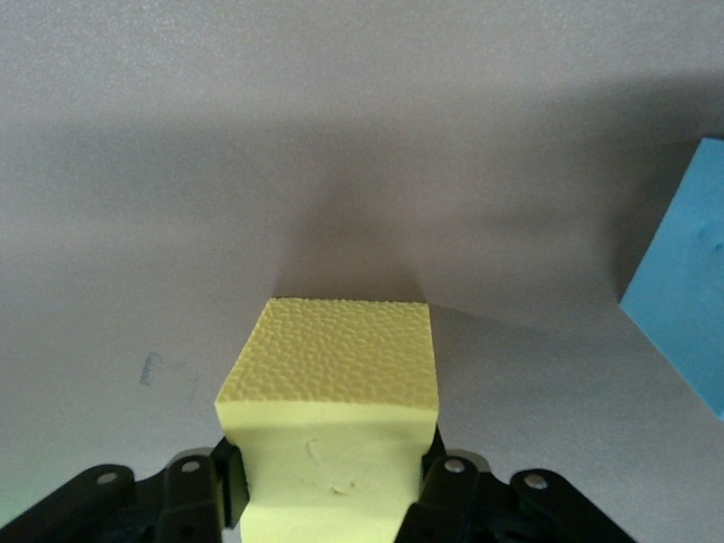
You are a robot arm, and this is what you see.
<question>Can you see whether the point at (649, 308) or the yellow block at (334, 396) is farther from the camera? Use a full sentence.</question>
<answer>Comparing the yellow block at (334, 396) and the point at (649, 308), the more distant object is the point at (649, 308).</answer>
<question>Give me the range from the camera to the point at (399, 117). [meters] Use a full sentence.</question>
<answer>In camera coordinates, the point at (399, 117) has a depth of 0.137 metres.</answer>
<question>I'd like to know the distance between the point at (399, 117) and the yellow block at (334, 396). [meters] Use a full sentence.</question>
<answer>The segment joining the point at (399, 117) and the yellow block at (334, 396) has a length of 0.087 metres.</answer>
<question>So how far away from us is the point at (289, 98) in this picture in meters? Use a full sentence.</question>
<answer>Measured from the camera, the point at (289, 98) is 0.138 metres away.</answer>
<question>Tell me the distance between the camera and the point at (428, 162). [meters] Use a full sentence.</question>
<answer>The camera sees the point at (428, 162) at a depth of 0.143 metres.</answer>
